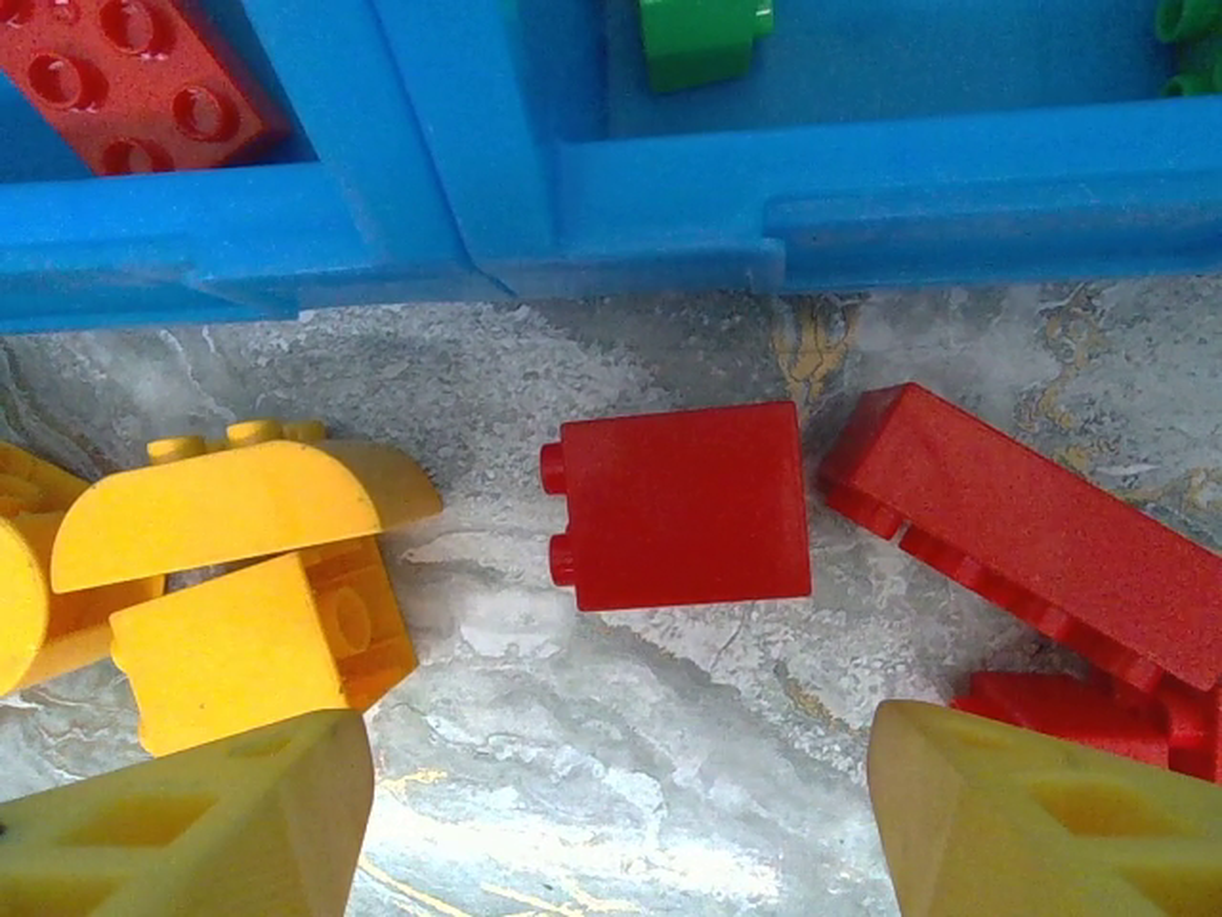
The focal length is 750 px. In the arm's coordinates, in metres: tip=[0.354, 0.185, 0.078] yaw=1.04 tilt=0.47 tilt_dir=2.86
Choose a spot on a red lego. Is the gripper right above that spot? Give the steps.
Red lego: pixel (678, 501)
Going straight down, the gripper lands at: (656, 634)
Offset right in the image ≈ 0.007 m
Offset up in the image ≈ 0.028 m
Image right, in the arm's axes = (cos(yaw), sin(yaw)) = (cos(1.04), sin(1.04)) = (0.506, 0.862)
Image up, in the arm's axes = (-sin(yaw), cos(yaw)) = (-0.862, 0.506)
Move = offset right × image right + offset up × image up = 0.007 × (0.506, 0.862) + 0.028 × (-0.862, 0.506) = (-0.021, 0.020) m
Target = tip + move = (0.354, 0.185) + (-0.021, 0.020) = (0.333, 0.205) m
Length of the move = √((-0.021)² + 0.020²) = 0.029 m
Lined up (within 0.02 m)? 0.029 ≥ 0.02, so no
